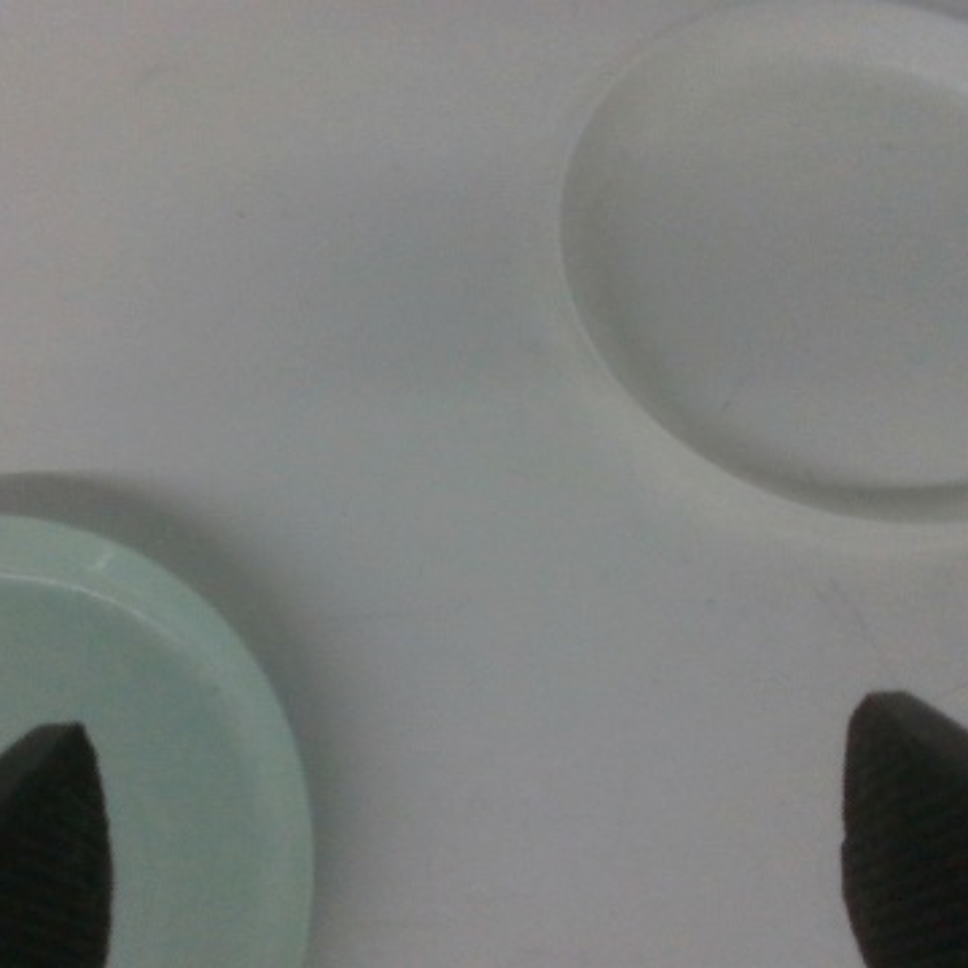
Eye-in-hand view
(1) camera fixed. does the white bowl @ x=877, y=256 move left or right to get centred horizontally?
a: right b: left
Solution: b: left
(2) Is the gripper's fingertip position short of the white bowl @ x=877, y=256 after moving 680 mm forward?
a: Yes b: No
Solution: b: No
